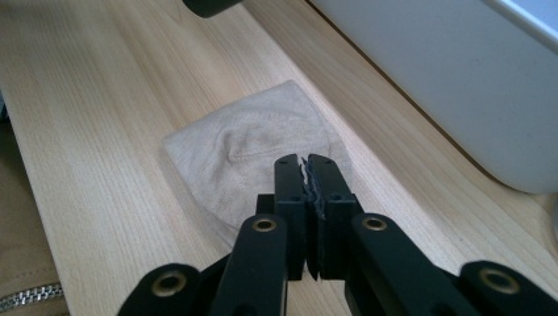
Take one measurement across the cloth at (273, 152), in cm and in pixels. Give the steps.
Real span ≈ 9.1 cm
Endpoints: (187, 185), (334, 130)
Span in pixels = √((334 - 187)² + (185 - 130)²) = 157 px
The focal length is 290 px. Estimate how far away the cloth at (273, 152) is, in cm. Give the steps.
Depth = focal length · real span / span in pixels = 290 · 9.1 / 157 = 16.8 cm
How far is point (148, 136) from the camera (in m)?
0.17
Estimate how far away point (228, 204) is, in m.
0.15
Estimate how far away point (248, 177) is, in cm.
15.5
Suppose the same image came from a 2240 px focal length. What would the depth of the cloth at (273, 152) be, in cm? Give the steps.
Depth = focal length · real span / span in pixels = 2240 · 9.1 / 157 = 129.8 cm
